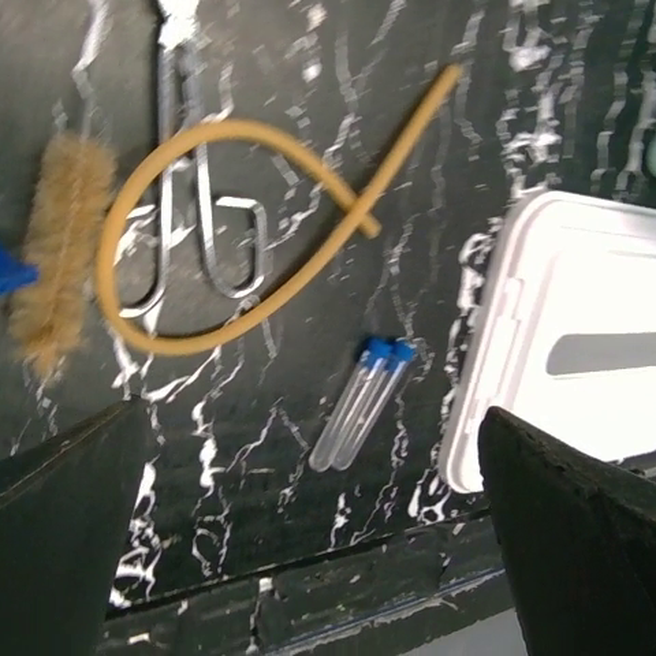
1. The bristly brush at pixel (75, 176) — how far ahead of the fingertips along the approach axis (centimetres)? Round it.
10 centimetres.
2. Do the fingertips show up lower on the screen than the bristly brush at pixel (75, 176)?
Yes.
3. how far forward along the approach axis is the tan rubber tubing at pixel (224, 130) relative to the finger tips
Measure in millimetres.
135 millimetres.
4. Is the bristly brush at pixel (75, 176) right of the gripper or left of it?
Left.
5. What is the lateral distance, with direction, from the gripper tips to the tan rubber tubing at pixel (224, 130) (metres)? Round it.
Left by 0.04 metres.
